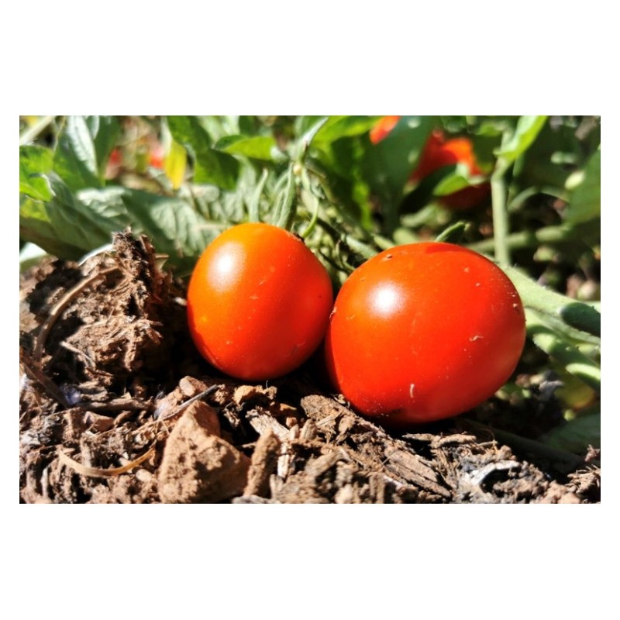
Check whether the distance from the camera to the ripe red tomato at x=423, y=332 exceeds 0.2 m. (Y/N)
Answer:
Y.
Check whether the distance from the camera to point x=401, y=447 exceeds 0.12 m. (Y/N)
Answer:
Y.
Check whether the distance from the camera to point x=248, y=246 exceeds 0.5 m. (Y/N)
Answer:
N.
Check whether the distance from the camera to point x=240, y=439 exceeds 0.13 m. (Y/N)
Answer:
Y.
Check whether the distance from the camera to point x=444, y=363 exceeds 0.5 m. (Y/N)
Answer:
N.
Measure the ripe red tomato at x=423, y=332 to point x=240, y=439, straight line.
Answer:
0.052 m.
